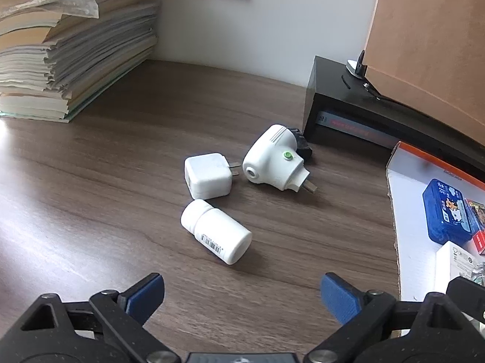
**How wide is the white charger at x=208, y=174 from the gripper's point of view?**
~48 millimetres

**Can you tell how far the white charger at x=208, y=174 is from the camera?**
~260 millimetres

